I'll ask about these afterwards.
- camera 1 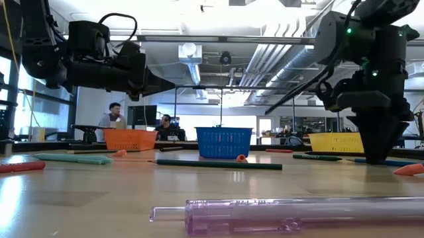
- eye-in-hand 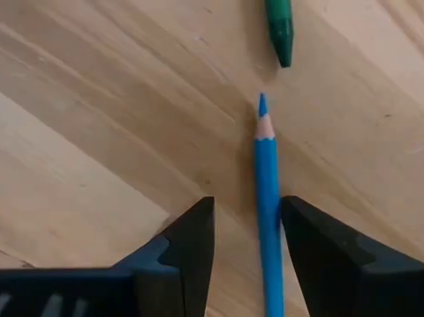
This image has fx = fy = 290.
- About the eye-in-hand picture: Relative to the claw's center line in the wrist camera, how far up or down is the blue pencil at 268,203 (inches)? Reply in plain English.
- The blue pencil at 268,203 is 0.2 in up.
